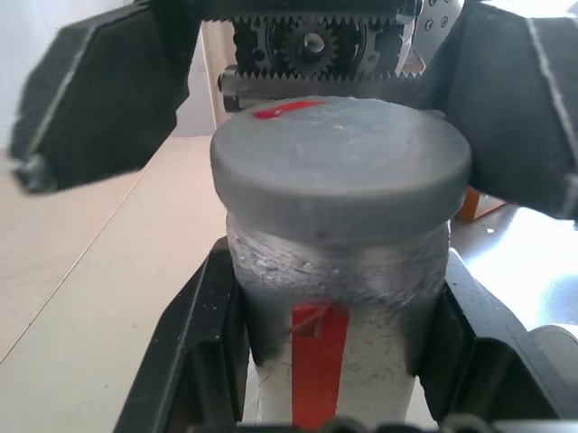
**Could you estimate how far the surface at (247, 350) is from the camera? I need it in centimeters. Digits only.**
7.9

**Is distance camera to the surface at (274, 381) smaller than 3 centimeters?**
Nope

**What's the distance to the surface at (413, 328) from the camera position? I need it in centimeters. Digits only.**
6.7

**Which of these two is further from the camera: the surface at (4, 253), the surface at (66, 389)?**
surface at (4, 253)

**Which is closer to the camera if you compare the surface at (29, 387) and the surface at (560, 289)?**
surface at (29, 387)

